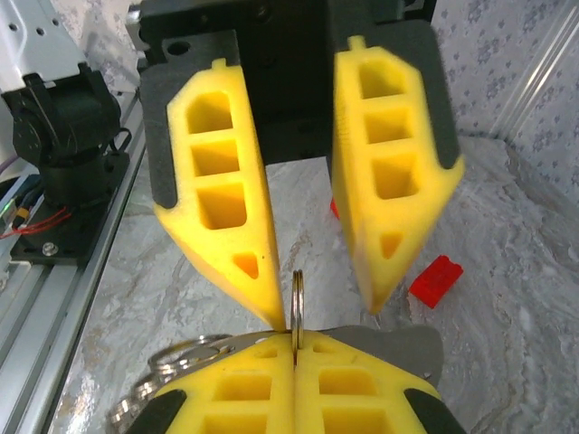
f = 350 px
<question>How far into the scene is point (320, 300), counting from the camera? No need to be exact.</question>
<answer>Around 364 millimetres.</answer>
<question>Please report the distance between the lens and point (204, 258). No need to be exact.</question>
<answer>I'd say 79 millimetres.</answer>
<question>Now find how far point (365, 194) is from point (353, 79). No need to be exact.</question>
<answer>My estimate is 30 millimetres.</answer>
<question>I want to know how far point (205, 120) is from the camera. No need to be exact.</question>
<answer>94 millimetres or so.</answer>
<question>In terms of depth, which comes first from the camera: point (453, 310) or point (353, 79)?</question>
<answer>That would be point (353, 79).</answer>
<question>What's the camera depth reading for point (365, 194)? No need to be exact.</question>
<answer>I'd estimate 81 millimetres.</answer>
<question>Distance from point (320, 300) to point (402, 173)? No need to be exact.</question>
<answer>I'd say 293 millimetres.</answer>
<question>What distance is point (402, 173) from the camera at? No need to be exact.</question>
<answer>It's roughly 87 millimetres from the lens.</answer>
